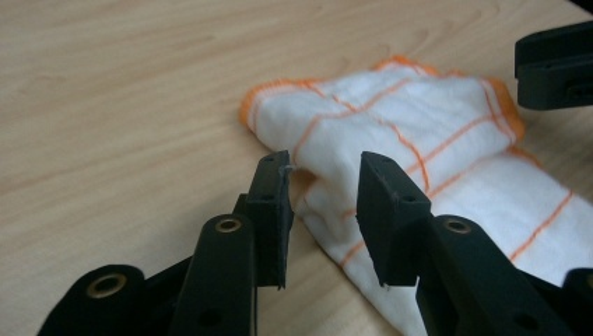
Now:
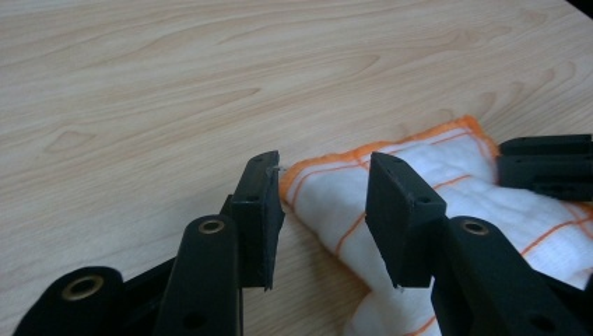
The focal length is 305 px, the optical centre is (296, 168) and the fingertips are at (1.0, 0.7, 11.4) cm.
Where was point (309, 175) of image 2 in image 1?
[264, 99]
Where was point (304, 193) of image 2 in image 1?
[261, 115]
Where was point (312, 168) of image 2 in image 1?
[266, 92]
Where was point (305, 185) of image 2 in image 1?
[261, 108]
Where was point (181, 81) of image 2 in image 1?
[140, 33]
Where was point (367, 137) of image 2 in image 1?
[312, 68]
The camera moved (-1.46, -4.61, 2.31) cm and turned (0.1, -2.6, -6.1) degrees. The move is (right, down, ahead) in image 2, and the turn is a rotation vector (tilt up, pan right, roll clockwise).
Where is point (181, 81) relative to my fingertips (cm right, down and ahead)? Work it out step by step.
In image 1: (140, 33)
Lens distortion: small
With the camera's turn undone = (140, 33) rotated by (-0.1, 2.6, 6.1) degrees = (172, 22)
Shift in y = 22 - 81 = -59 px
Pixels from centre = 22 - 168 = -146 px
Depth = (focal length × move down - pixels from centre × move ahead) / shift = (305 × (-4.61) - (-146) × 2.31) / (-59) = (-1406.05 - (-337.26)) / (-59) = -1068.79 / (-59) = 18.1 cm
Right of the camera = (x - centre x) × depth / focal length = (181 - 296) × 18.1 / 305 = -6.8 cm
Down from the camera = (y - centre y) × depth / focal length = (81 - 168) × 18.1 / 305 = -5.2 cm
Offset = (right, down, depth) - fingertips = (-6.8, -5.2, 18.1) - (1.0, 0.7, 11.4) = (-7.8, -5.9, 6.7) cm
Between the fingers? no
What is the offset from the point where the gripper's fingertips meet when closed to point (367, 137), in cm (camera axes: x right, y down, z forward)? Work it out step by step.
In image 1: (312, 68)
Lens distortion: small
With the camera's turn undone = (312, 68) rotated by (-0.1, 2.6, 6.1) degrees = (336, 71)
Shift in y = 71 - 137 = -66 px
Pixels from centre = 71 - 168 = -97 px
Depth = (focal length × move down - pixels from centre × move ahead) / shift = (305 × (-4.61) - (-97) × 2.31) / (-66) = (-1406.05 - (-224.07)) / (-66) = -1181.98 / (-66) = 17.9 cm
Right of the camera = (x - centre x) × depth / focal length = (367 - 296) × 17.9 / 305 = 4.2 cm
Down from the camera = (y - centre y) × depth / focal length = (137 - 168) × 17.9 / 305 = -1.8 cm
Offset = (right, down, depth) - fingertips = (4.2, -1.8, 17.9) - (1.0, 0.7, 11.4) = (3.2, -2.5, 6.5) cm
Between the fingers? no
